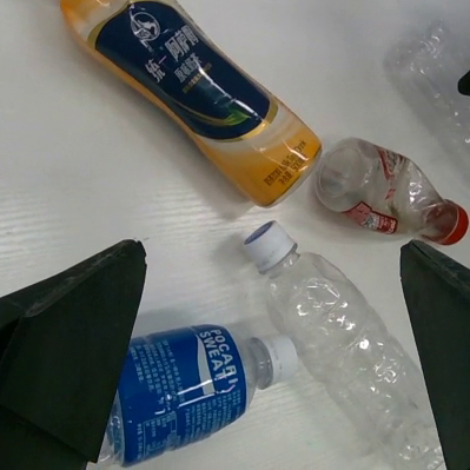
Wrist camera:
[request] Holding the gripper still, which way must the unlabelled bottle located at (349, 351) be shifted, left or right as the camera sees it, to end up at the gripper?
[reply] left
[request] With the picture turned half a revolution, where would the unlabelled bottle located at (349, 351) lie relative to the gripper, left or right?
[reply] left
